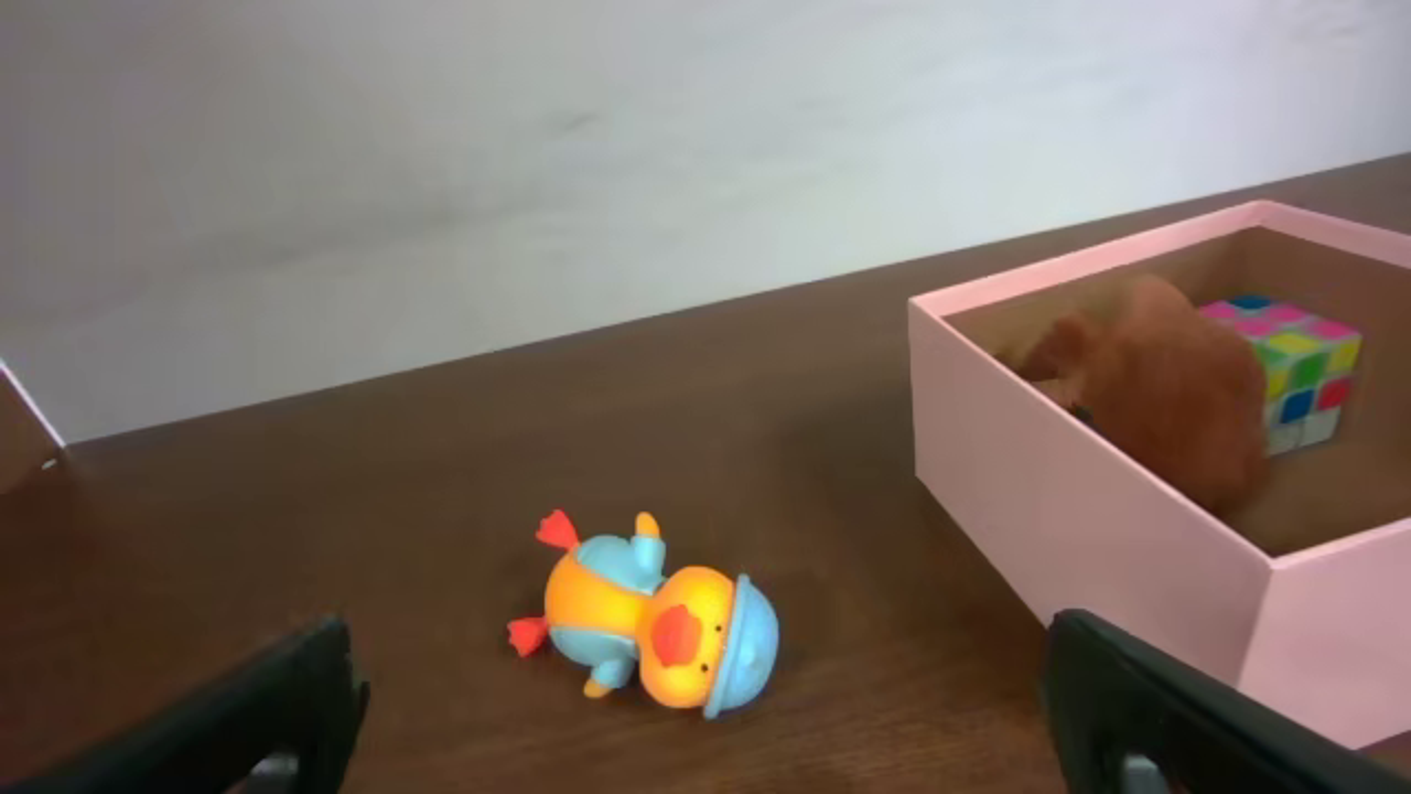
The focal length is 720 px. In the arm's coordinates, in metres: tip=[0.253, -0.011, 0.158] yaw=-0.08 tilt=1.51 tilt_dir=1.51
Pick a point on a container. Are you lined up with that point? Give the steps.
Container: pixel (1103, 519)
Spot straight below the gripper: below the picture
Gap right in the picture ≈ 0.114 m
Gap up in the picture ≈ 0.117 m
Picture right, in the arm's axes = (cos(yaw), sin(yaw)) = (cos(-0.08), sin(-0.08)) = (0.997, -0.080)
Picture up, in the arm's axes = (-sin(yaw), cos(yaw)) = (0.080, 0.997)
Move = gap right · picture right + gap up · picture up = 0.114 · (0.997, -0.080) + 0.117 · (0.080, 0.997) = (0.123, 0.108) m
New position = tip + move = (0.253, -0.011) + (0.123, 0.108) = (0.376, 0.097) m
Distance to move = √(0.123² + 0.108²) = 0.164 m
Lined up (within 0.02 m)? 0.164 ≥ 0.02, so no
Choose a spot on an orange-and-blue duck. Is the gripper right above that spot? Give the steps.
Orange-and-blue duck: pixel (651, 631)
Spot straight below the gripper: below the picture
Gap right in the picture ≈ -0.047 m
Gap up in the picture ≈ 0.126 m
Picture right, in the arm's axes = (cos(yaw), sin(yaw)) = (cos(-0.08), sin(-0.08)) = (0.997, -0.080)
Picture up, in the arm's axes = (-sin(yaw), cos(yaw)) = (0.080, 0.997)
Move = gap right · picture right + gap up · picture up = -0.047 · (0.997, -0.080) + 0.126 · (0.080, 0.997) = (-0.037, 0.129) m
New position = tip + move = (0.253, -0.011) + (-0.037, 0.129) = (0.216, 0.118) m
Distance to move = √((-0.037)² + 0.129²) = 0.134 m
Lined up (within 0.02 m)? 0.134 ≥ 0.02, so no
